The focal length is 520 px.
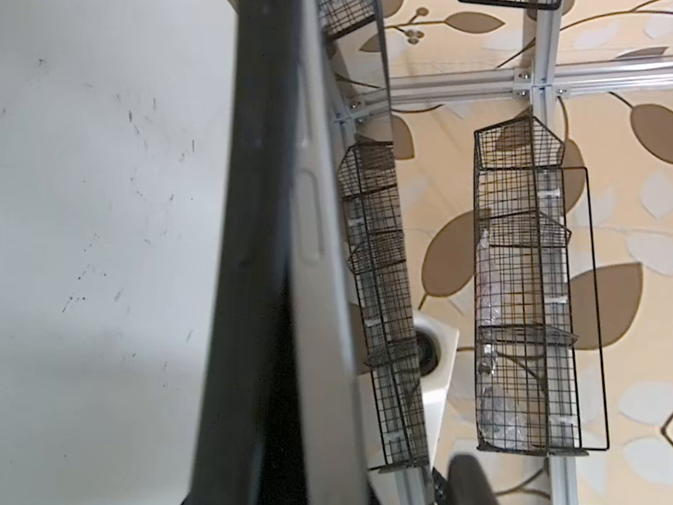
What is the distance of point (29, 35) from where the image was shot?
401 millimetres

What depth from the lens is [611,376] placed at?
0.653m

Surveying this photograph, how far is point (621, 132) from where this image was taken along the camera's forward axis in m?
0.720

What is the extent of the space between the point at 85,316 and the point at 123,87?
0.640ft

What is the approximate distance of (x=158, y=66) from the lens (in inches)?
21.05

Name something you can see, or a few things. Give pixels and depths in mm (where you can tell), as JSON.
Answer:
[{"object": "mirror-like screen", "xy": [363, 290]}, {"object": "black phone case", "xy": [248, 132], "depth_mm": 65}]

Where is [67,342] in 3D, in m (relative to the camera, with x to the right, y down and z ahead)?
(-0.211, 0.063, 0.449)

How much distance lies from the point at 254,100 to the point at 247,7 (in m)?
0.011

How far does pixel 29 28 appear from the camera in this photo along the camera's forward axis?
40.1 cm

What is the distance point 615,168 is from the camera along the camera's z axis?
71.1 centimetres

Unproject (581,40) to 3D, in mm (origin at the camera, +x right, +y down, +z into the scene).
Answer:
(359, -289, 686)

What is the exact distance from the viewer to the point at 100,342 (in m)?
0.481

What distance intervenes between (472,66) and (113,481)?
675mm

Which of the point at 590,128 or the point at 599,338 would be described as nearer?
the point at 599,338

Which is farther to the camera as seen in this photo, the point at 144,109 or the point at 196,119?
the point at 196,119

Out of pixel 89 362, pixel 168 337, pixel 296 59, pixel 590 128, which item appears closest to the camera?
pixel 296 59

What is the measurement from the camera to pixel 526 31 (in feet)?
2.253

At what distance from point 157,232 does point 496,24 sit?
0.510 metres
